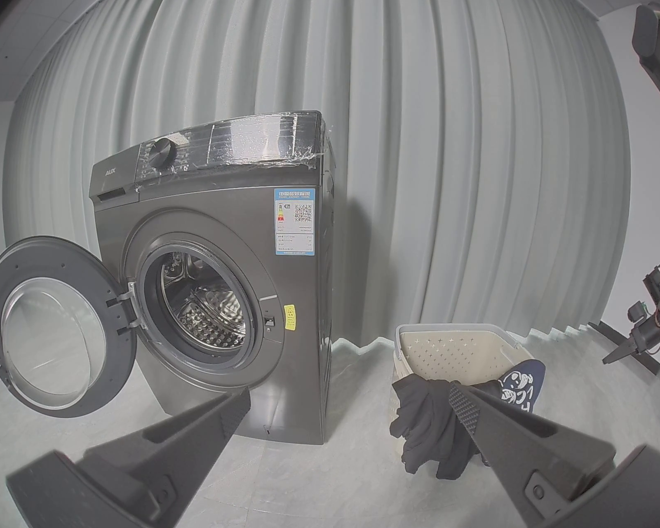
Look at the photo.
**The spot at (204, 254) is how far from the steel drum @ (200, 303)?**
454 mm

**The spot at (414, 238) is how far from the spot at (441, 160)?**
358 mm

**The spot at (291, 477) is how far from the spot at (464, 217)?**
1150 mm

**The spot at (400, 295) is how far from the spot at (304, 339)?**
699 mm

**State how much farther from the camera the steel drum @ (200, 303) is than the spot at (304, 339).**
318 mm

**Report the depth value at the spot at (291, 477).**
428 mm

**I need to know which of the spot at (441, 160) and the spot at (204, 254) is farther from the camera.**
the spot at (441, 160)

**Find the depth of the spot at (464, 217).**
831 mm

